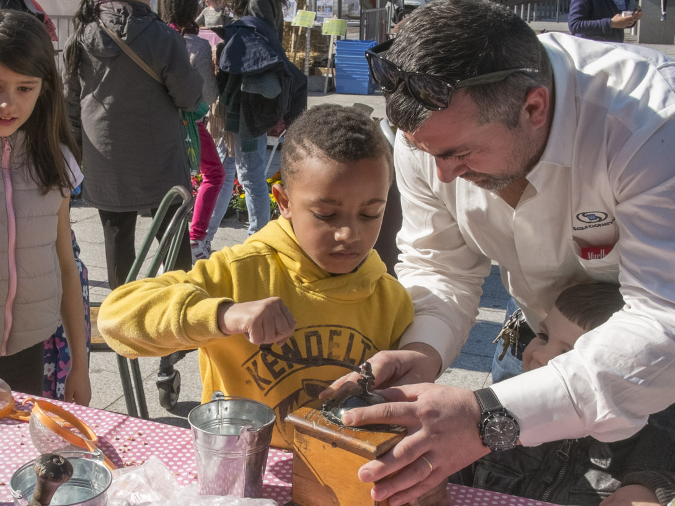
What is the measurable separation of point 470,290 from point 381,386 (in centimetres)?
57

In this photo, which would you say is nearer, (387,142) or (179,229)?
(387,142)

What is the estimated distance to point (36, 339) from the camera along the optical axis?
2663 millimetres

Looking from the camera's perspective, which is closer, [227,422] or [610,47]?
[227,422]

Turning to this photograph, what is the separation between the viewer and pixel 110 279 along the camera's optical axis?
4270 mm

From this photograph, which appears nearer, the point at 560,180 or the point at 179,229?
the point at 560,180

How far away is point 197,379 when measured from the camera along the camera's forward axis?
13.5 feet

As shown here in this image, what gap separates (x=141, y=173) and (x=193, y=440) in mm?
2891

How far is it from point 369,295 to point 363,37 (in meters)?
14.3

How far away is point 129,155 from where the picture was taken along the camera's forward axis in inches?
165

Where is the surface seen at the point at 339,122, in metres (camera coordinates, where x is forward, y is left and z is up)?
(2.04, 0.00, 0.30)

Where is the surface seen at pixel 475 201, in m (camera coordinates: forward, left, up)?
(2.17, -0.33, 0.12)

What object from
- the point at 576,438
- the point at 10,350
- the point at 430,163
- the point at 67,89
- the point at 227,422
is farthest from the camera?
the point at 67,89

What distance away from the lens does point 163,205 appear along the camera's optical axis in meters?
2.86

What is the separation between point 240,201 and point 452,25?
5.35 meters

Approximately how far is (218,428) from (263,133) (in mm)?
4088

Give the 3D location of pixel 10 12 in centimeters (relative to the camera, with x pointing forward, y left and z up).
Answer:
(264, 101, 75)

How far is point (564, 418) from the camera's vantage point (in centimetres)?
168

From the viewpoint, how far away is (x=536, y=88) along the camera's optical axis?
183 centimetres

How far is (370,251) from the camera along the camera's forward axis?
2168 mm

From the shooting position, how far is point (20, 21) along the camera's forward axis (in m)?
2.59

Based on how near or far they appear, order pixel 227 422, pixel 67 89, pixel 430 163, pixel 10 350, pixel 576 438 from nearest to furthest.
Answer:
pixel 227 422
pixel 576 438
pixel 430 163
pixel 10 350
pixel 67 89

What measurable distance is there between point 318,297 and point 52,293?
3.41 feet
